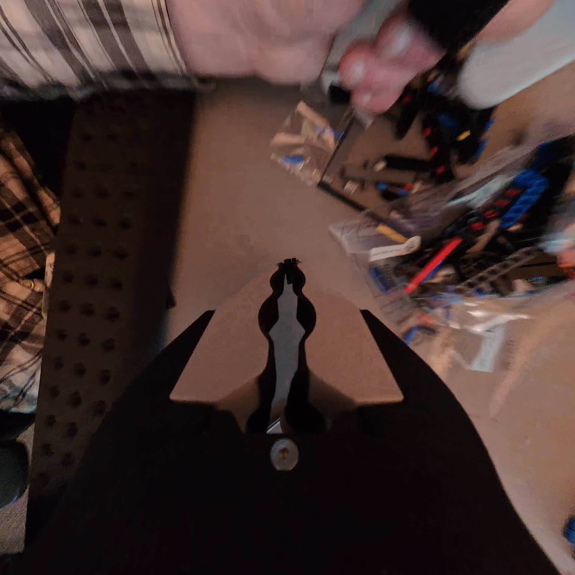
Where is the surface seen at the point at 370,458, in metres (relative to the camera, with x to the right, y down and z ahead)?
(0.017, 0.035, 0.049)

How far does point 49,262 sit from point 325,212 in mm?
273

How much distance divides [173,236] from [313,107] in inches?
6.00

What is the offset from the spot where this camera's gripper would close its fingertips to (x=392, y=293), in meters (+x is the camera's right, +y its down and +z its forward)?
(0.081, 0.020, 0.035)

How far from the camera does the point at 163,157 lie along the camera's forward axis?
0.173 m

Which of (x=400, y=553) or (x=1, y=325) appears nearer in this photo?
(x=400, y=553)

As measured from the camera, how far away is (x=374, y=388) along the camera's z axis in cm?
6.7

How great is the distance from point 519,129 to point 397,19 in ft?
0.546

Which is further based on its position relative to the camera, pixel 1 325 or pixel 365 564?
pixel 1 325

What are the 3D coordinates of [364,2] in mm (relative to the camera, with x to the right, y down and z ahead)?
(32, -120, 101)

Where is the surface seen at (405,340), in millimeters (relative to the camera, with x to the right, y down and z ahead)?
(90, 41, 185)

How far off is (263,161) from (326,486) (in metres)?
0.205

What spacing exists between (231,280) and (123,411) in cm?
13.5

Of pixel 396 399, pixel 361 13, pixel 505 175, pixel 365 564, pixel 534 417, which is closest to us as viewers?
pixel 365 564

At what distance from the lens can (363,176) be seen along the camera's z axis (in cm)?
18.7

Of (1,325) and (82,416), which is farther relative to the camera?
(1,325)

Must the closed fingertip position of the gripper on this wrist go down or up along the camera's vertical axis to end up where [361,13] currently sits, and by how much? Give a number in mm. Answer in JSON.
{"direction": "up", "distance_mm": 116}

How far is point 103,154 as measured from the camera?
0.577ft

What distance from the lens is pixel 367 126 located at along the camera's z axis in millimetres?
194

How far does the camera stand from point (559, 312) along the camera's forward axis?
0.610 ft

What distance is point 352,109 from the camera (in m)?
0.193

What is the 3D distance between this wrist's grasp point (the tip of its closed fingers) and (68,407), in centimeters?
18.8

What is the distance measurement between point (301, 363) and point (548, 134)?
27.6 centimetres

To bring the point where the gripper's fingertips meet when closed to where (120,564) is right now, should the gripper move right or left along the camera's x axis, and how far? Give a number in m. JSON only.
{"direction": "left", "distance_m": 0.026}

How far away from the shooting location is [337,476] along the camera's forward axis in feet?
0.152

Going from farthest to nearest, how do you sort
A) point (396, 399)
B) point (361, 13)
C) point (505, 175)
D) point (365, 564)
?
point (505, 175) > point (361, 13) > point (396, 399) > point (365, 564)

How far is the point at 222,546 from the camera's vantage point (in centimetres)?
3.8
